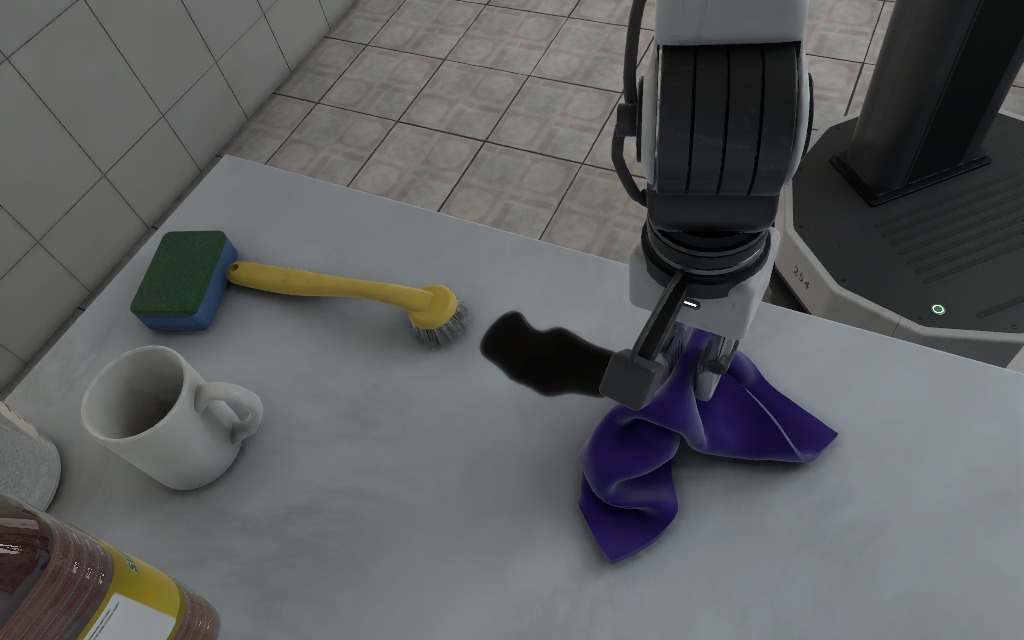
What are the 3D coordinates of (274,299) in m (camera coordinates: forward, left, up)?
(0.678, 0.220, 0.019)

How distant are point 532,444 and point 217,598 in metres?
0.253

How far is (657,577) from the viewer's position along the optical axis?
19.36 inches

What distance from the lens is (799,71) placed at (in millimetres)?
307

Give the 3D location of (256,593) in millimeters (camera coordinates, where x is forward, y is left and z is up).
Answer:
(525, 184, -196)

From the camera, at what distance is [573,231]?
1687mm

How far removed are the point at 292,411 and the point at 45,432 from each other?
0.223 m

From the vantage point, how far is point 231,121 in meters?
2.042

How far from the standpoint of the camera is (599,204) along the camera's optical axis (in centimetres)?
172.2

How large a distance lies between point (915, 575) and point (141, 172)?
1881mm

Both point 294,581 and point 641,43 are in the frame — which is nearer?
point 294,581

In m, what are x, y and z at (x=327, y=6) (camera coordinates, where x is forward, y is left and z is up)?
(2.252, 0.569, 0.966)

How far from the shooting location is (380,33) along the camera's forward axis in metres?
2.240

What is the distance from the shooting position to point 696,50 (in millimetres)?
315

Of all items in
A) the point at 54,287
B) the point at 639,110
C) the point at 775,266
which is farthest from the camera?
the point at 54,287

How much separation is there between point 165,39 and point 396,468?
164.0 centimetres

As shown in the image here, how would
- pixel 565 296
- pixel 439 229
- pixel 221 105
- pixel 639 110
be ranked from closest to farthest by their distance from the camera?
pixel 639 110, pixel 565 296, pixel 439 229, pixel 221 105

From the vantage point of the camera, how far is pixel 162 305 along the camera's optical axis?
2.134 ft

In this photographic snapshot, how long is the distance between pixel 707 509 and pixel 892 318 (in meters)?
0.812

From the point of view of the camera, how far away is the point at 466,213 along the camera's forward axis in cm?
176.7

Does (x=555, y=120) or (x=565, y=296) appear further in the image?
(x=555, y=120)

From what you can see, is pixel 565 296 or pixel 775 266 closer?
pixel 565 296

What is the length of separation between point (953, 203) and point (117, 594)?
4.444 feet
